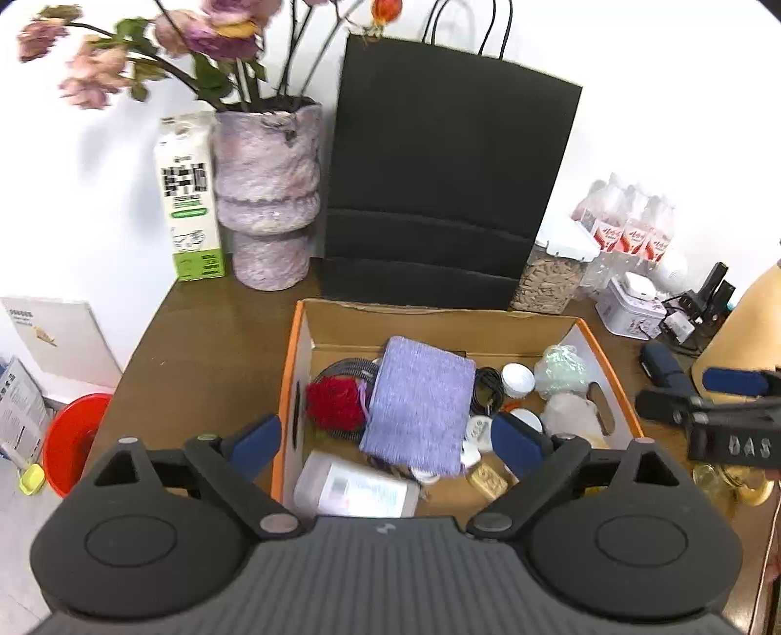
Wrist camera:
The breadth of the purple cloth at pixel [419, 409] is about 0.094 m.
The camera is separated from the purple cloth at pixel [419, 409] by 0.330 m.
